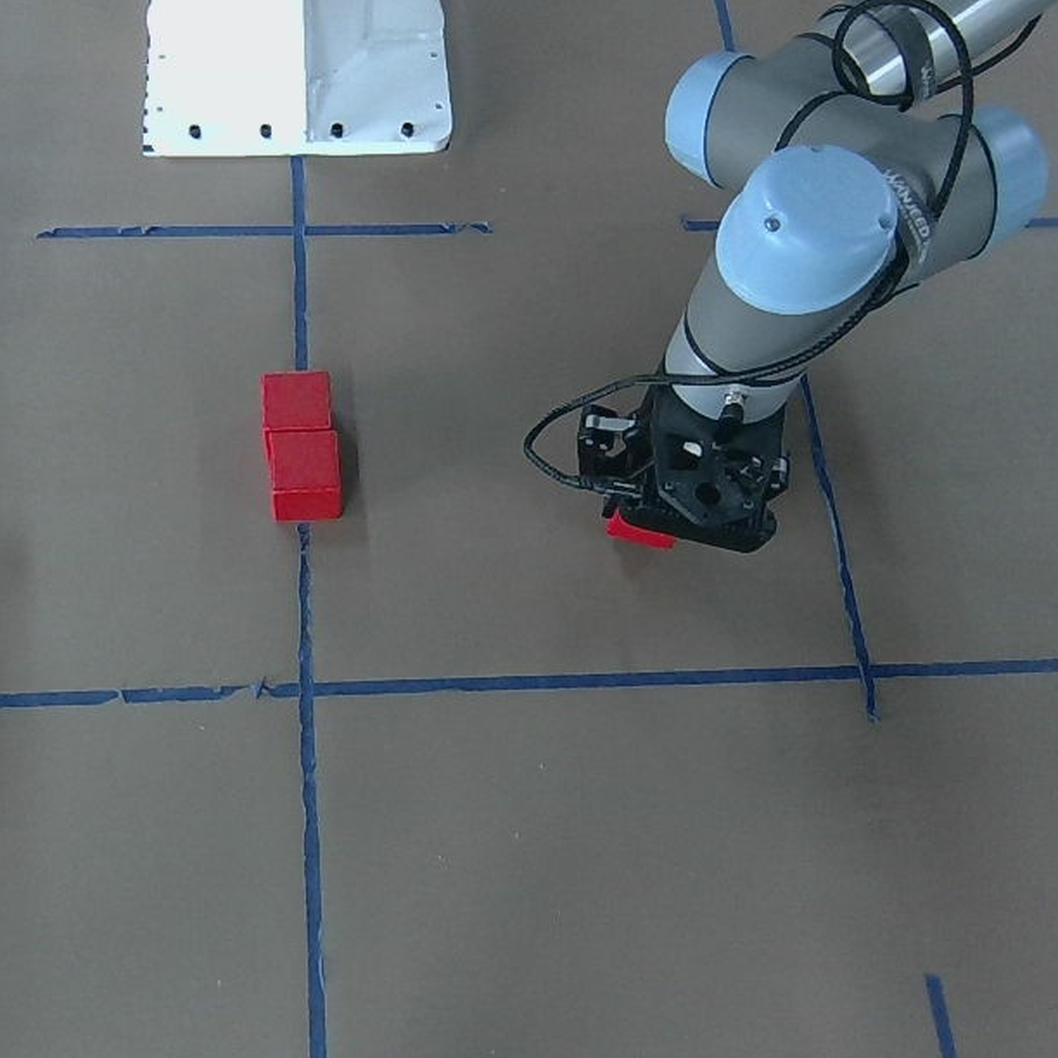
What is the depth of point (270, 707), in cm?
83.0
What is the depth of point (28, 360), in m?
0.935
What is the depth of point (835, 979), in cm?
76.7
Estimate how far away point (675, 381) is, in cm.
68.8
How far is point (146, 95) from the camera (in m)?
1.039
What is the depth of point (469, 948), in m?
0.772
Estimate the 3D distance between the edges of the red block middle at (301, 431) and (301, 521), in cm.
6.5
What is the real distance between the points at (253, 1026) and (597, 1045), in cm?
21.7
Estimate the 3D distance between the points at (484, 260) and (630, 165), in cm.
16.8
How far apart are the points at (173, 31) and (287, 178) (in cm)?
17.9
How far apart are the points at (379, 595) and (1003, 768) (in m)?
0.456
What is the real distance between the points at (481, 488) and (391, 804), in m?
0.249
